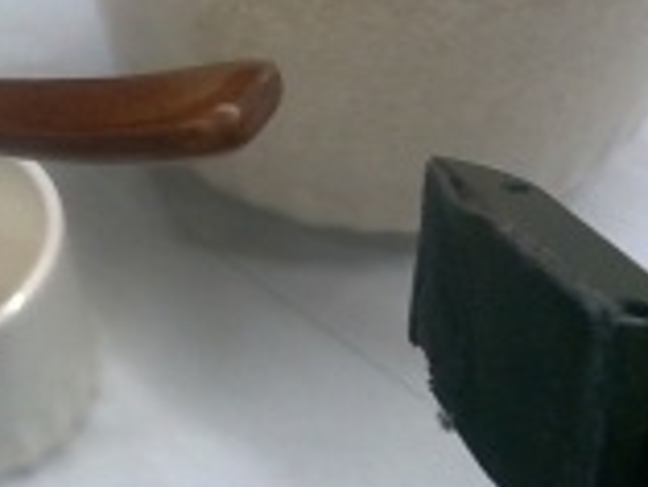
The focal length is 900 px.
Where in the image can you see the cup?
[18, 282]

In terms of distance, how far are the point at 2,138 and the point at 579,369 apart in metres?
0.09

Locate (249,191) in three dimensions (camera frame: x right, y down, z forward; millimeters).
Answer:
(-22, -15, 259)

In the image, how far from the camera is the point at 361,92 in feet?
0.69

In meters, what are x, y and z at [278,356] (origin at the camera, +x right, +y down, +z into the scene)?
(-0.014, 0.031, 0.256)

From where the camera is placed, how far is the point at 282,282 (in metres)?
0.27

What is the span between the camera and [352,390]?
0.25m

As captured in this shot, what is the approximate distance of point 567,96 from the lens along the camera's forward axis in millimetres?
223

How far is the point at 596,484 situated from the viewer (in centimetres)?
8.1

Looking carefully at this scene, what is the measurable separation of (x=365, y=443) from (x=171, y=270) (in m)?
0.08

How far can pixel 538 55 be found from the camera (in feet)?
0.68

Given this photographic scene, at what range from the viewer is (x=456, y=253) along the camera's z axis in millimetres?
97

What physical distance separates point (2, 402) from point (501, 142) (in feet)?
0.44

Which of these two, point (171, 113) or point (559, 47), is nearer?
point (171, 113)

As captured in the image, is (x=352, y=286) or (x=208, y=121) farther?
(x=352, y=286)

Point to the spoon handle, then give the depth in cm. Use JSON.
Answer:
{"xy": [72, 117], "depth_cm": 10.1}

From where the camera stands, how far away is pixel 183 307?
26.4 cm

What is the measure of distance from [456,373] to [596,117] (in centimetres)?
15.4

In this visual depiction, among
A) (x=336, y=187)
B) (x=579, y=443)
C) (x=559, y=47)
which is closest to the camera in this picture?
(x=579, y=443)
